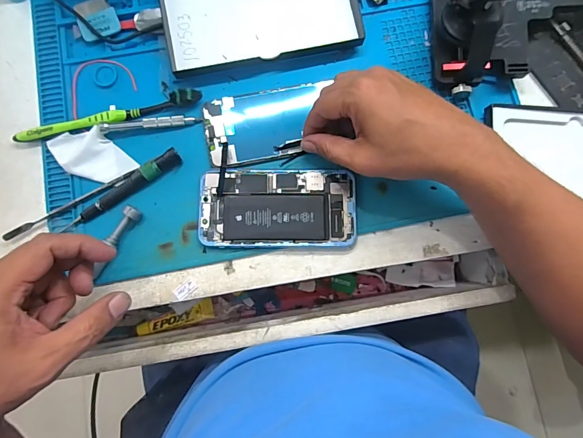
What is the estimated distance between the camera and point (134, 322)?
0.453 m

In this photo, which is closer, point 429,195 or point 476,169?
point 476,169

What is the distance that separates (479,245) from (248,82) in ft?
0.920

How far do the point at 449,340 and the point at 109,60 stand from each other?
0.539 metres

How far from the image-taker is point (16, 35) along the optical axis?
1.234 ft

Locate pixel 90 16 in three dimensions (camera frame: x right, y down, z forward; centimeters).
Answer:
(-20.8, -20.9, 36.1)

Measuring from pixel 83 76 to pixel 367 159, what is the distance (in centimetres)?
29.9

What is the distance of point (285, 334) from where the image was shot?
1.225ft

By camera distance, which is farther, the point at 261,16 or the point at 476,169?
the point at 261,16

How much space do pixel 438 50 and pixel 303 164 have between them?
178 mm

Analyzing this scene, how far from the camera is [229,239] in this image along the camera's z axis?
0.353 m

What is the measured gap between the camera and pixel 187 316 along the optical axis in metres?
0.448

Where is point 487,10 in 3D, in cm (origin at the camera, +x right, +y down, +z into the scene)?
(16.5, -17.8, 30.6)

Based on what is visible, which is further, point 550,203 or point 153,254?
point 153,254

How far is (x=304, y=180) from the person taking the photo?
1.179ft

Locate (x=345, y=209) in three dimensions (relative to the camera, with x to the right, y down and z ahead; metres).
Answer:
(0.051, -0.010, 0.358)

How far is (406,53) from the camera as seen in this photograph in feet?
1.256

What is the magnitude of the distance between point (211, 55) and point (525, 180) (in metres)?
0.301

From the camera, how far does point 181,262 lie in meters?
0.360

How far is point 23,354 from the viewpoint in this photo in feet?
0.813

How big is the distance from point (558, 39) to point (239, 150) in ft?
1.151
